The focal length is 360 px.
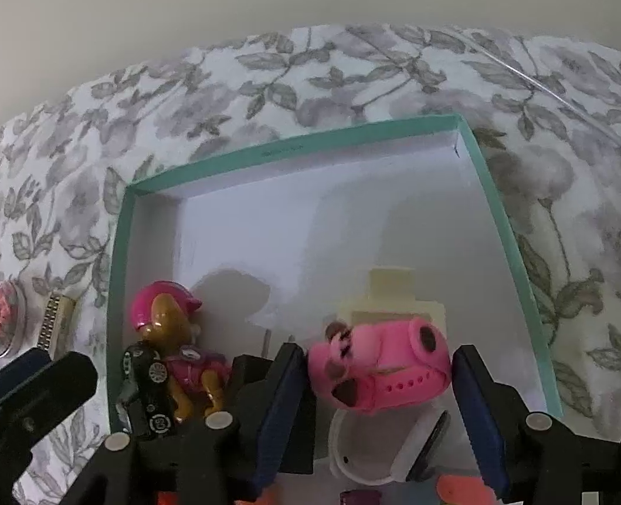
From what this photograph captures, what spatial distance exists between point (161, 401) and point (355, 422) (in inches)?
3.83

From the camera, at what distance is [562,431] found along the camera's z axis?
6.2 cm

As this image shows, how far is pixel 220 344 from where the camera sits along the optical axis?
0.647 ft

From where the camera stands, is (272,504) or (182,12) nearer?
(272,504)

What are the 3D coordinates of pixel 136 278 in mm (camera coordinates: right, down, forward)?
(-116, 16, 219)

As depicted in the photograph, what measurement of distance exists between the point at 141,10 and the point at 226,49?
0.133 meters

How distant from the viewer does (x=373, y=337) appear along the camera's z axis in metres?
0.105

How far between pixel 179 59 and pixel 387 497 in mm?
417

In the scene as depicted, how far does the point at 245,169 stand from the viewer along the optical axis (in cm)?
22.9

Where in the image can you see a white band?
(369, 454)

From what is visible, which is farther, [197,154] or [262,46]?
[262,46]

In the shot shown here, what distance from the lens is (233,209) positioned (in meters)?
0.231

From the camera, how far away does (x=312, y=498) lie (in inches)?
6.09

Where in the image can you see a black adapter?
(251, 372)

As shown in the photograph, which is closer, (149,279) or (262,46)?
(149,279)

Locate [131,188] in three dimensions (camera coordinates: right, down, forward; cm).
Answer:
(-12.6, -4.3, 22.6)

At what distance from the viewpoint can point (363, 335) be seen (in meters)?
0.105

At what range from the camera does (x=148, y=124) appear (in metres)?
0.295

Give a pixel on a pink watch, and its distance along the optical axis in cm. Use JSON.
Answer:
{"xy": [380, 366], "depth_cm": 10.3}

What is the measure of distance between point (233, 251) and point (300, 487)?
140 millimetres
